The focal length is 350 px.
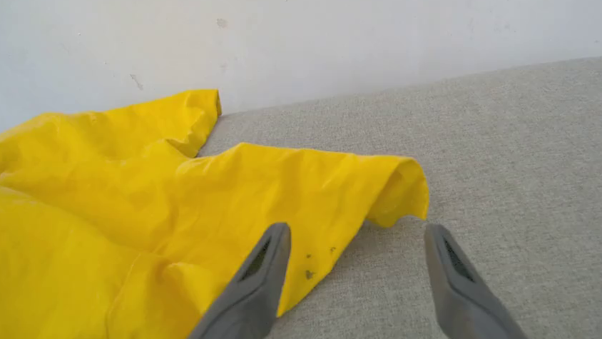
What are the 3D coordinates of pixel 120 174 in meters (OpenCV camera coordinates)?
(-0.109, 0.004, 0.234)

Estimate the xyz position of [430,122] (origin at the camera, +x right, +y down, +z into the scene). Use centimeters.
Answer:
(9.4, -3.5, 25.0)

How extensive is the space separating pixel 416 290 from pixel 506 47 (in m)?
0.354

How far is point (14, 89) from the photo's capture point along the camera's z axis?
18.66 inches

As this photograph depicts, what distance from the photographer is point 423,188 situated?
164 mm

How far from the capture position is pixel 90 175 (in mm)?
243

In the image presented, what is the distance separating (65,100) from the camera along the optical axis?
0.479 metres

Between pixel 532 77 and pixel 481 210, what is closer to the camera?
pixel 481 210

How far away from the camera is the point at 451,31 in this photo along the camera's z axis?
1.238 feet

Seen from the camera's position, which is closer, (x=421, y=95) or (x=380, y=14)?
(x=421, y=95)

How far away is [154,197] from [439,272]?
17.5cm

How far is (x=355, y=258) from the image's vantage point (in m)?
0.172

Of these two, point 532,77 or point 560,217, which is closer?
point 560,217

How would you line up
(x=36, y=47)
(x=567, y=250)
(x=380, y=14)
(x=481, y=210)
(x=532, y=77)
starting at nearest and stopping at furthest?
(x=567, y=250)
(x=481, y=210)
(x=532, y=77)
(x=380, y=14)
(x=36, y=47)

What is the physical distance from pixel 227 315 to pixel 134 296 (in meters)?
0.096

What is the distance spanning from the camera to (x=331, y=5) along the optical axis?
0.374 meters

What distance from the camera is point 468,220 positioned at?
6.81 inches

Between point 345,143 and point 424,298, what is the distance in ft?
0.424

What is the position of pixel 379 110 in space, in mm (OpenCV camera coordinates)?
(62, -48, 282)

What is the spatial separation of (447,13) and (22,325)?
41.3 centimetres

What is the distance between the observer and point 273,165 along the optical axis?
179 millimetres

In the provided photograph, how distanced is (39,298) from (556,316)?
0.221m

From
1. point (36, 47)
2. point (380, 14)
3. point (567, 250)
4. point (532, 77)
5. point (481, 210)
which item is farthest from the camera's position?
point (36, 47)
